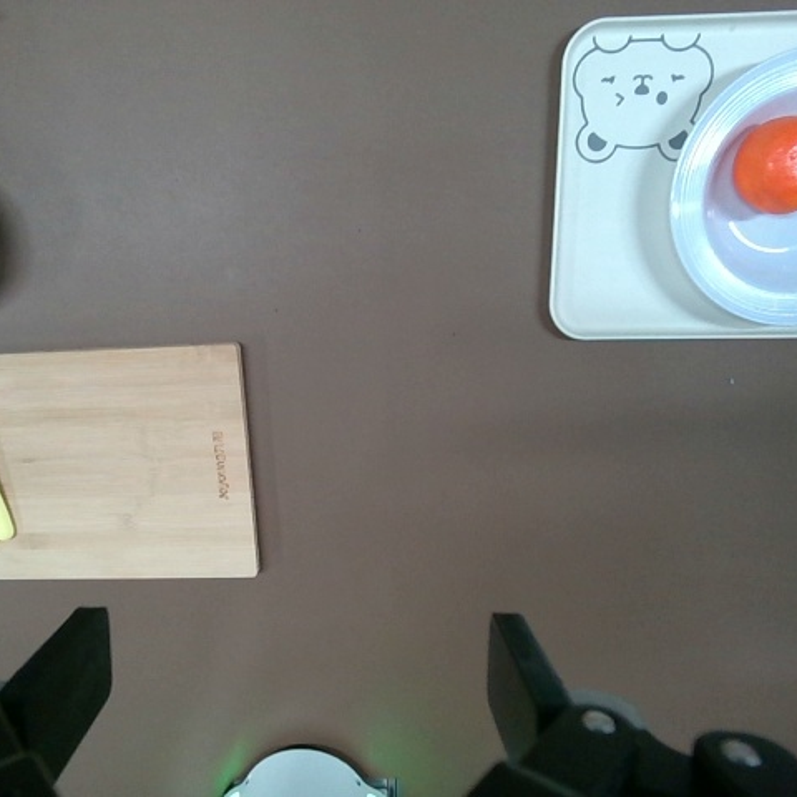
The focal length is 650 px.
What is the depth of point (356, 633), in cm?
67.8
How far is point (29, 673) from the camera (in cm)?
12.0
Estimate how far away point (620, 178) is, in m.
0.561
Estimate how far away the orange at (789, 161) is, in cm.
51.2
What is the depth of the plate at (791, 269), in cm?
53.8
